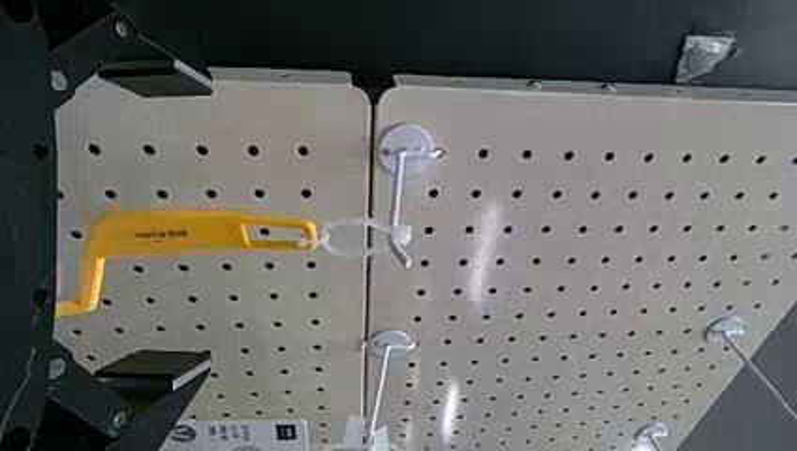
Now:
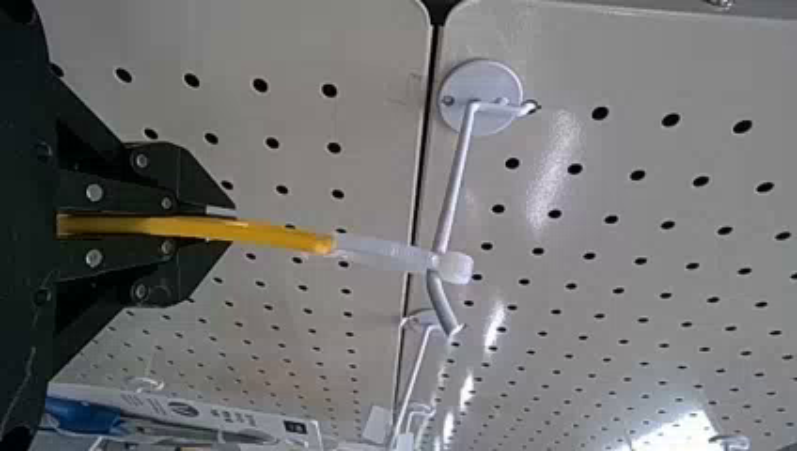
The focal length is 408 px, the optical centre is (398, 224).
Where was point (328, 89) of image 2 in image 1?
[302, 150]
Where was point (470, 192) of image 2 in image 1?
[407, 218]
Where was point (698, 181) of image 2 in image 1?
[555, 195]
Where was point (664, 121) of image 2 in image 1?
[523, 155]
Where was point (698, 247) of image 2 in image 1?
[569, 244]
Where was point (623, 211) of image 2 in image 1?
[514, 222]
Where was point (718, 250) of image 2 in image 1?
[585, 246]
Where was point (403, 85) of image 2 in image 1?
[354, 144]
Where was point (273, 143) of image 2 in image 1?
[259, 193]
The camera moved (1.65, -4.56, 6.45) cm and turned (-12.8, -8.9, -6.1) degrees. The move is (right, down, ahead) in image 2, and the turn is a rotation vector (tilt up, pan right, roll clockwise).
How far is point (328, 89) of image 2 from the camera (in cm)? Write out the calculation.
In image 1: (302, 150)
Lens distortion: small
Without the rotation = (302, 150) rotated by (12.8, 8.9, 6.1) degrees = (377, 46)
Disparity in x = 377 - 328 = 49 px
Pixels from centre = 377 - 398 = -21 px
Depth = (focal length × move right - pixels from centre × move ahead) / disparity = (408 × 1.65 - (-21) × 6.45) / 49 = (673.2 - (-135.45)) / 49 = 808.65 / 49 = 16.5 cm
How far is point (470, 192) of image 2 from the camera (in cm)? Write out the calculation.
In image 1: (407, 218)
Lens distortion: small
Without the rotation = (407, 218) rotated by (12.8, 8.9, 6.1) degrees = (478, 129)
Disparity in y = 129 - 192 = -63 px
Pixels from centre = 129 - 224 = -95 px
Depth = (focal length × move down - pixels from centre × move ahead) / disparity = (408 × (-4.56) - (-95) × 6.45) / (-63) = (-1860.48 - (-612.75)) / (-63) = -1247.73 / (-63) = 19.8 cm
